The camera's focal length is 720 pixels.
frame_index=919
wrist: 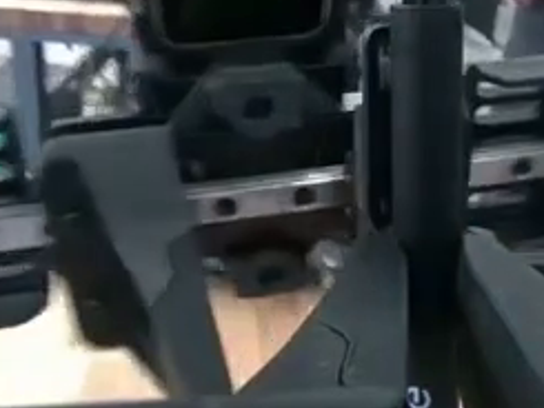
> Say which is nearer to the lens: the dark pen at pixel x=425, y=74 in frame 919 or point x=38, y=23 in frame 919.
dark pen at pixel x=425, y=74 in frame 919
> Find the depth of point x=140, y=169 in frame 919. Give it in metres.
0.173
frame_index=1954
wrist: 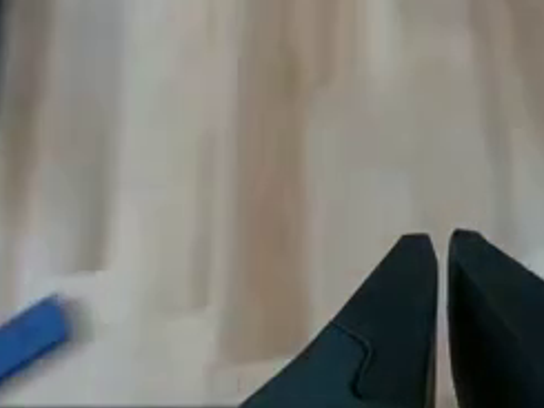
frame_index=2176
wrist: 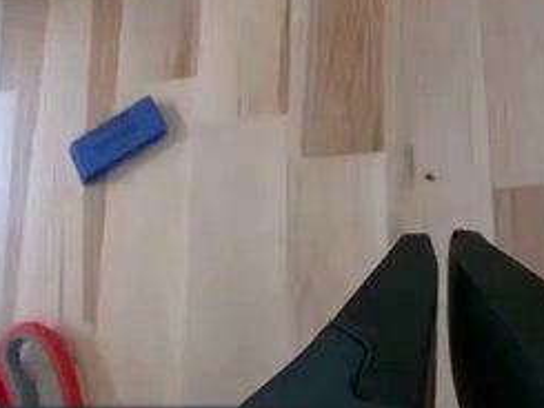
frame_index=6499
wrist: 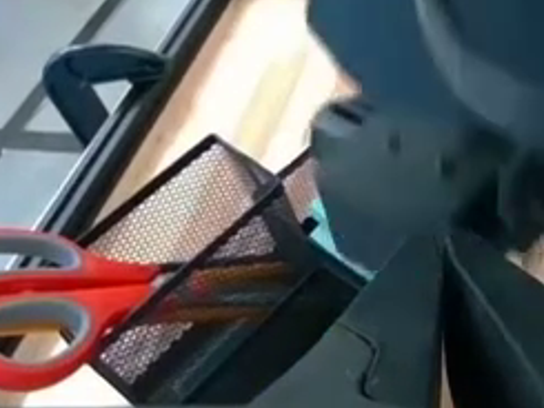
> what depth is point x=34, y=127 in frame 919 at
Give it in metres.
1.651
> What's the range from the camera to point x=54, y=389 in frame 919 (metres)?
0.489
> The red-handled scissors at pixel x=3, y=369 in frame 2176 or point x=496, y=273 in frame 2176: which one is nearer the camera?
point x=496, y=273 in frame 2176
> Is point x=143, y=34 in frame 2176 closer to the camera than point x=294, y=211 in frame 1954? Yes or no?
No.
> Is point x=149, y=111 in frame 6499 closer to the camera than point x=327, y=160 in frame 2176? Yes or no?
No.
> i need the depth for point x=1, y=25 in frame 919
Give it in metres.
1.532
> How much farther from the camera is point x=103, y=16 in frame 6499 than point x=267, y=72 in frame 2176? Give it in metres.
2.073
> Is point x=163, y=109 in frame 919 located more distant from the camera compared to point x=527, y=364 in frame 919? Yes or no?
Yes.
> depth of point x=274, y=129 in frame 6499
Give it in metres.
0.480
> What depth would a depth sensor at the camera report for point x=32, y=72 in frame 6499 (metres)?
2.301
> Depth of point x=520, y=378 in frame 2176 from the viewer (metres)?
0.068
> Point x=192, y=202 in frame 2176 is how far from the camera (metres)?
0.335
